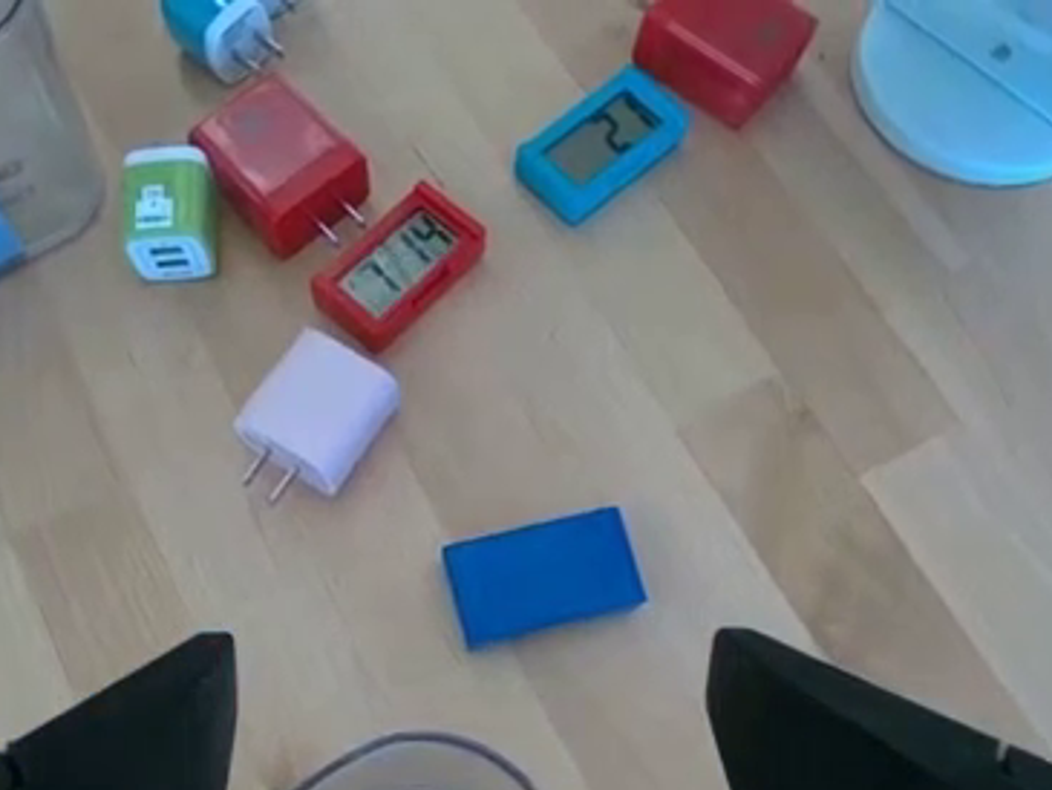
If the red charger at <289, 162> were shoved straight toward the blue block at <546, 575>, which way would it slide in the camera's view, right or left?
right
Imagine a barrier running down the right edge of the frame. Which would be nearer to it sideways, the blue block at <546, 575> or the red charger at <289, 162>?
the blue block
